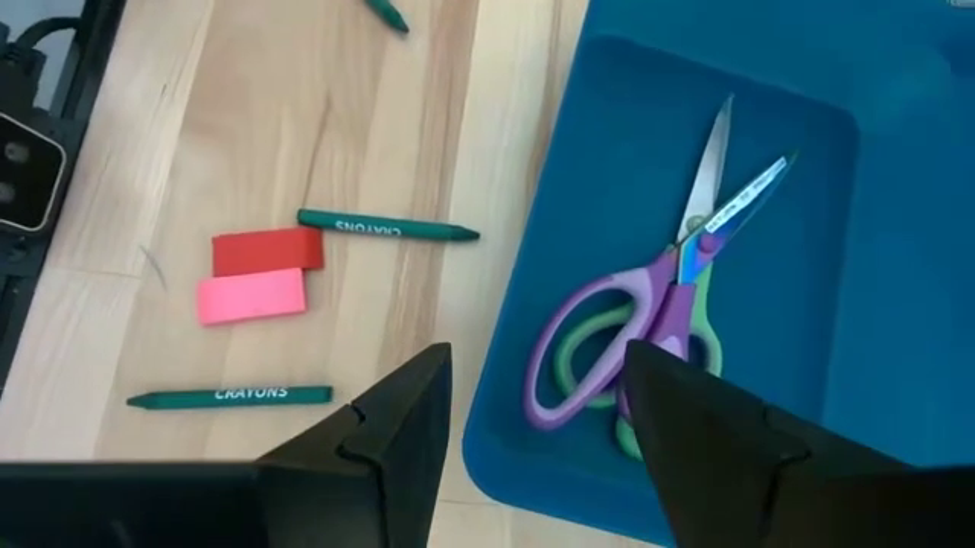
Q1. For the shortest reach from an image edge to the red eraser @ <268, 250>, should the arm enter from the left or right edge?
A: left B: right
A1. A

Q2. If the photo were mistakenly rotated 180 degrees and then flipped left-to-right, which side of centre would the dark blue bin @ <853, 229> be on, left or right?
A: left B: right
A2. B

